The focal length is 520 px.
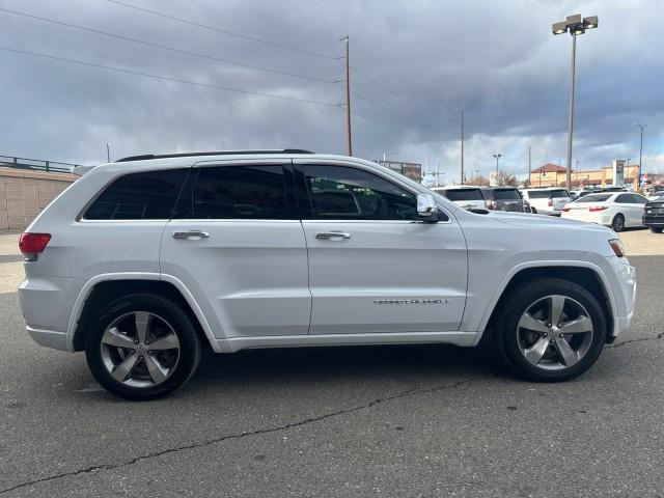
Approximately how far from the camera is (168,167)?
3973mm

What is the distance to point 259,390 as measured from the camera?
13.5 feet

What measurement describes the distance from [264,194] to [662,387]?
3381 mm

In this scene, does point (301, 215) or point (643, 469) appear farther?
point (301, 215)

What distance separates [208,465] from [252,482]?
34cm

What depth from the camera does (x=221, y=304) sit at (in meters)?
3.81

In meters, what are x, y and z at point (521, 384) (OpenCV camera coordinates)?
(1.50, 1.07, 4.10)

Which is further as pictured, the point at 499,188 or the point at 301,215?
the point at 499,188

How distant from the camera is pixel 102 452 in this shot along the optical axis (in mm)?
3166

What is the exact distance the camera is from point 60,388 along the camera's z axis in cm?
424

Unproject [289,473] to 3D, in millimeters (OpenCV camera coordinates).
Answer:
(-233, 1248, 2885)

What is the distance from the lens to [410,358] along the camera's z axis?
4832 mm

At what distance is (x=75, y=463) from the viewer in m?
3.04

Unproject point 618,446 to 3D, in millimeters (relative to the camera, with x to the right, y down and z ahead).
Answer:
(1706, 1175, 3088)

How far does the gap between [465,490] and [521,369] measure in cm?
163

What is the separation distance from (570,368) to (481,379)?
68cm

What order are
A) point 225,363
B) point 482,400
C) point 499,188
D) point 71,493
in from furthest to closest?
point 499,188
point 225,363
point 482,400
point 71,493

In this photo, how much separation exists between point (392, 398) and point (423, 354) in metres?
1.17

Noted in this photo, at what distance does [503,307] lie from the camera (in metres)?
4.06

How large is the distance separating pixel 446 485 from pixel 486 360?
2.17m

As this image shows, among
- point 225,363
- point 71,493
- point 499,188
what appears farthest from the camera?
point 499,188

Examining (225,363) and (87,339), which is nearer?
(87,339)

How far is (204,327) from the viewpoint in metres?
3.83
